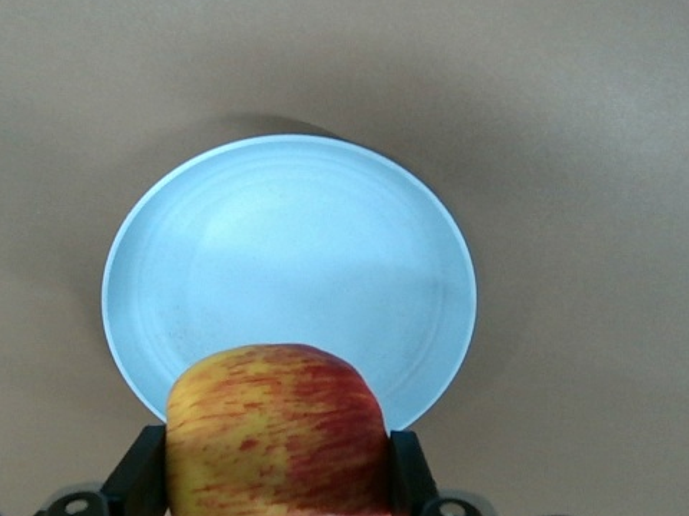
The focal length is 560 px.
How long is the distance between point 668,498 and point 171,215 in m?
0.397

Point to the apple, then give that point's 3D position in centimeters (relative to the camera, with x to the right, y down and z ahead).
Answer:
(277, 466), at (-1.6, 4.9, 13.0)

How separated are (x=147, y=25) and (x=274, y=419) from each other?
208 mm

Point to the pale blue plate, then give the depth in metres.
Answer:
(289, 260), 0.306 metres

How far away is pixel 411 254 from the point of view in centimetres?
30.8

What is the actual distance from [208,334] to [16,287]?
0.111m

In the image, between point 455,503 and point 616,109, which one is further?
point 616,109

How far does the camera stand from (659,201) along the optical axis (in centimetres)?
31.6

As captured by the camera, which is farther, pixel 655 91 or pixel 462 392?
pixel 462 392

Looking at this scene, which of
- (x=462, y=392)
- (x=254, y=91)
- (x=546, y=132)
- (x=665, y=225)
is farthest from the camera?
(x=462, y=392)

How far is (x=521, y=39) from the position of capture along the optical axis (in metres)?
0.275

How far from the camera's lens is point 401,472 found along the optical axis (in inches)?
5.28

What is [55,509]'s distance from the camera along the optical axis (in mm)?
108

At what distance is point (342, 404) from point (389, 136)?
179 mm

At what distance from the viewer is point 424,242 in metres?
0.303

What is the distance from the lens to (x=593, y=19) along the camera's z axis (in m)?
0.275

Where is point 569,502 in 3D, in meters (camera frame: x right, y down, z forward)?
(0.161, 0.175, 0.402)

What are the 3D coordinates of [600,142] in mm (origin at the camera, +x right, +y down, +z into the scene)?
(134, -61, 299)

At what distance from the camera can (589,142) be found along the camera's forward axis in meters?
0.299
